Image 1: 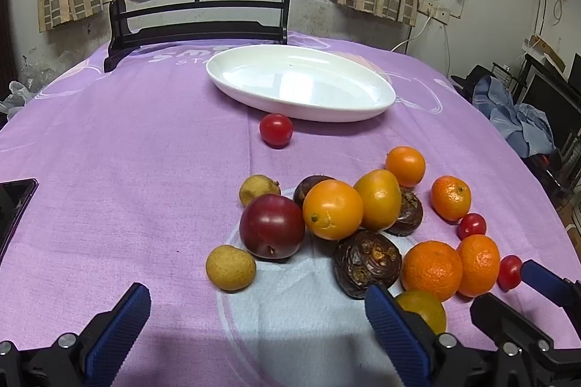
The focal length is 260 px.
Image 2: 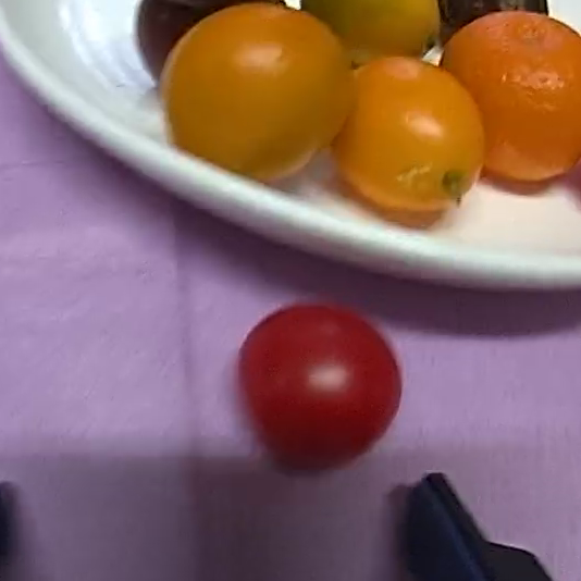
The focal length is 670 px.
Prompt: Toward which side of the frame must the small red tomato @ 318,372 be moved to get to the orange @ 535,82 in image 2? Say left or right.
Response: Right.

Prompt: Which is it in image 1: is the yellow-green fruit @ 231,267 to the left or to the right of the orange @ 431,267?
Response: Left.

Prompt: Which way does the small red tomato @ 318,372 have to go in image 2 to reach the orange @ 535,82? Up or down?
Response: Up.

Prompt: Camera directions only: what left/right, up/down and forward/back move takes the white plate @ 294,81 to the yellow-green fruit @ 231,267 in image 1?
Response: Left 2.7 inches, then down 8.5 inches, then back 8.0 inches.

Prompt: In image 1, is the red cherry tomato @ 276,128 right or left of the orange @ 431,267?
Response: Left.

